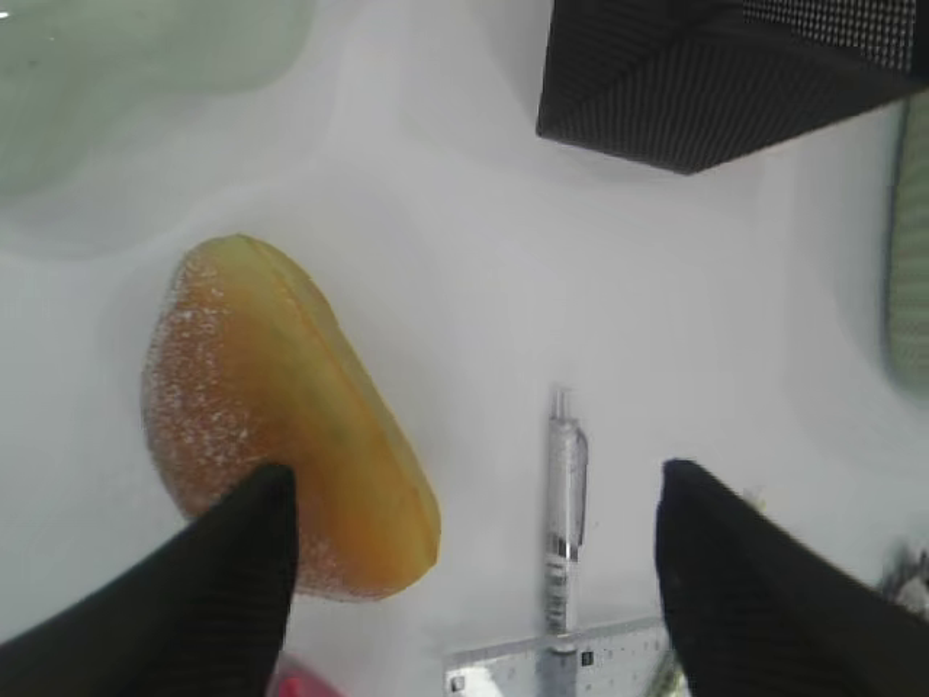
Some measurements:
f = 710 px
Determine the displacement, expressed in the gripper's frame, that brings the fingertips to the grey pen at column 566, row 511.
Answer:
right 1.3 in / down 3.4 in / forward 4.7 in
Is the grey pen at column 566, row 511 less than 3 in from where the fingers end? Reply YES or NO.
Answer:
NO
